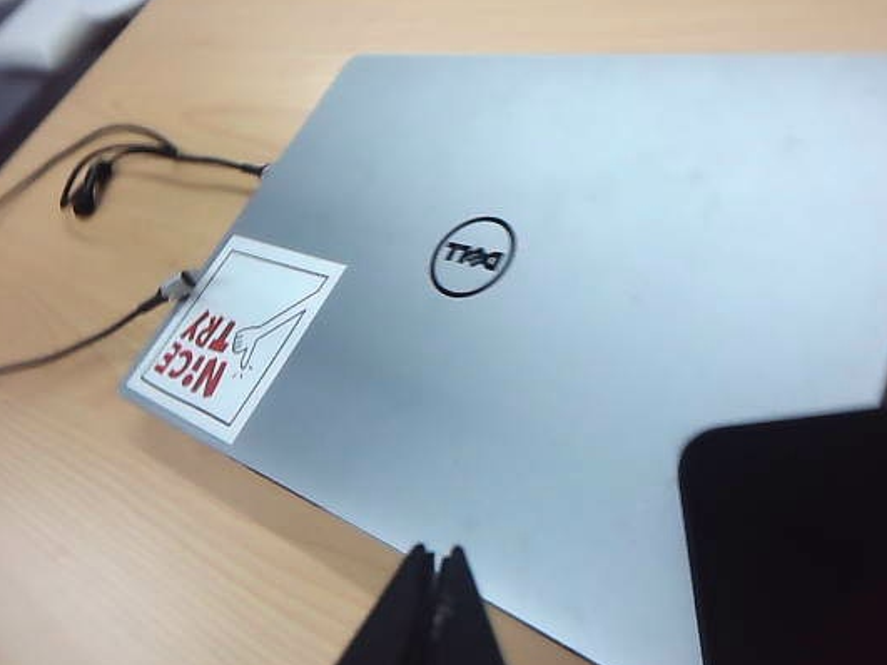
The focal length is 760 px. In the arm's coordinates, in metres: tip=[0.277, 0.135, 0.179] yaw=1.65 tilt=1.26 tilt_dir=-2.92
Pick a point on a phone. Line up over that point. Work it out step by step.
Phone: pixel (864, 540)
Spot straight below the gripper: below the image
Offset right in the image: about 0.051 m
Offset up in the image: about 0.040 m
Image right, in the arm's axes = (cos(yaw), sin(yaw)) = (cos(1.65), sin(1.65)) = (-0.079, 0.997)
Image up, in the arm's axes = (-sin(yaw), cos(yaw)) = (-0.997, -0.079)
Move = offset right * image right + offset up * image up = 0.051 * (-0.079, 0.997) + 0.040 * (-0.997, -0.079) = (-0.044, 0.048) m
Goal = tip + move = (0.277, 0.135) + (-0.044, 0.048) = (0.233, 0.183) m
Length of the move = sqrt((-0.044)^2 + 0.048^2) = 0.065 m
Lined up to begin with (within 0.02 m)? 0.065 >= 0.02, so no
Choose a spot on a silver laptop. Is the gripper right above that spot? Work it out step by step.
Silver laptop: pixel (553, 268)
Spot straight below the gripper: below the image
Offset right in the image: about -0.031 m
Offset up in the image: about 0.158 m
Image right, in the arm's axes = (cos(yaw), sin(yaw)) = (cos(1.65), sin(1.65)) = (-0.079, 0.997)
Image up, in the arm's axes = (-sin(yaw), cos(yaw)) = (-0.997, -0.079)
Move = offset right * image right + offset up * image up = -0.031 * (-0.079, 0.997) + 0.158 * (-0.997, -0.079) = (-0.155, -0.043) m
Goal = tip + move = (0.277, 0.135) + (-0.155, -0.043) = (0.122, 0.092) m
Length of the move = sqrt((-0.155)^2 + (-0.043)^2) = 0.161 m
Lined up (within 0.02 m)? 0.161 >= 0.02, so no
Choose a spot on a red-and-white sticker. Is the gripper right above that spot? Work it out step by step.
Red-and-white sticker: pixel (207, 370)
Spot straight below the gripper: below the image
Offset right in the image: about -0.199 m
Offset up in the image: about 0.154 m
Image right, in the arm's axes = (cos(yaw), sin(yaw)) = (cos(1.65), sin(1.65)) = (-0.079, 0.997)
Image up, in the arm's axes = (-sin(yaw), cos(yaw)) = (-0.997, -0.079)
Move = offset right * image right + offset up * image up = -0.199 * (-0.079, 0.997) + 0.154 * (-0.997, -0.079) = (-0.138, -0.211) m
Goal = tip + move = (0.277, 0.135) + (-0.138, -0.211) = (0.139, -0.076) m
Length of the move = sqrt((-0.138)^2 + (-0.211)^2) = 0.252 m
Lined up (within 0.02 m)? 0.252 >= 0.02, so no
